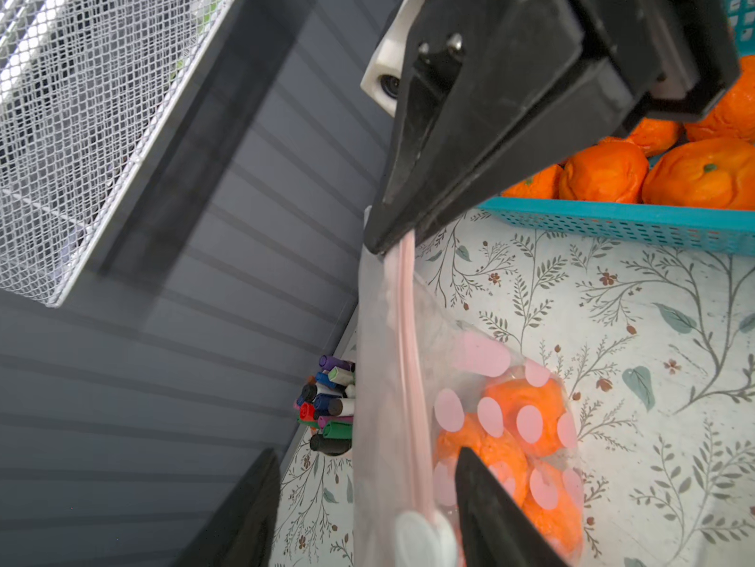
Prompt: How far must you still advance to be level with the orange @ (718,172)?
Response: 17.9 centimetres

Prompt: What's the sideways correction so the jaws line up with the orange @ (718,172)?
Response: 25.9 centimetres right

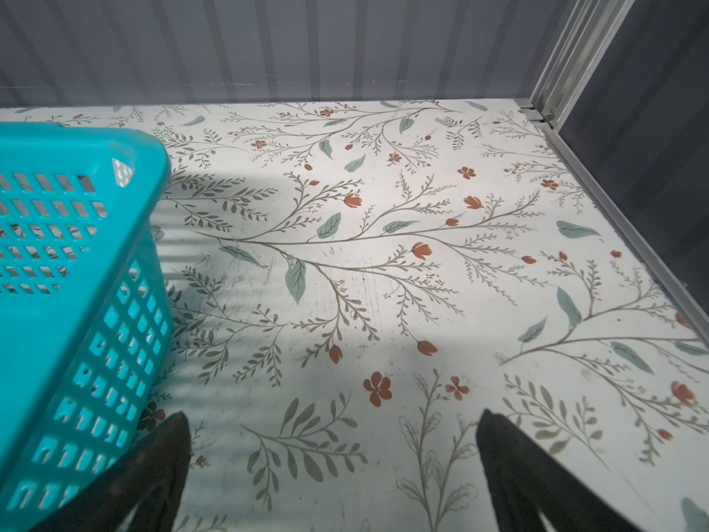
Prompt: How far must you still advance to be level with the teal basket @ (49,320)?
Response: 0.7 centimetres

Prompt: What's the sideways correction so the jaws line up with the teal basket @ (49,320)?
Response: 8.5 centimetres left

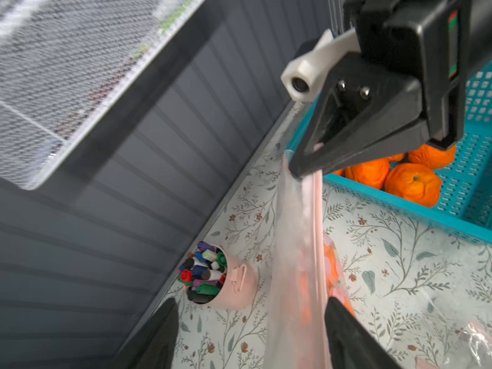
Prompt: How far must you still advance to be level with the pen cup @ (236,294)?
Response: 18.5 centimetres

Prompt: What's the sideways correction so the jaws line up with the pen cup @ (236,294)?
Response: 2.4 centimetres left

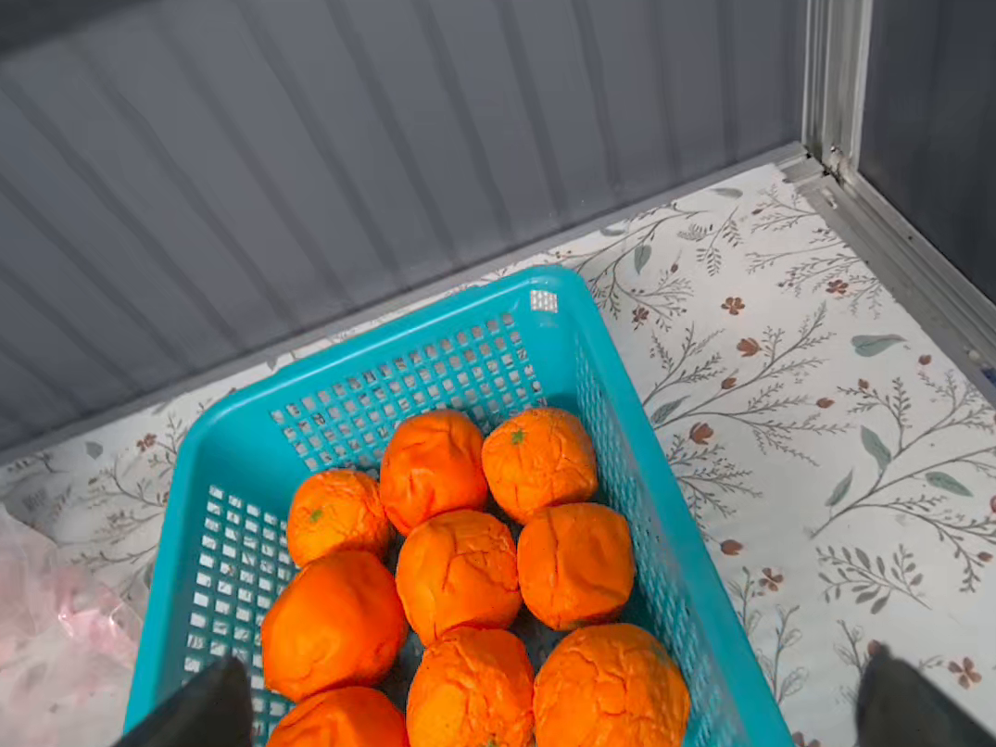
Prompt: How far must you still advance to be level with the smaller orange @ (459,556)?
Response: 18.4 centimetres

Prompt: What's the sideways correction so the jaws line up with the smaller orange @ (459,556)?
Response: 5.8 centimetres left

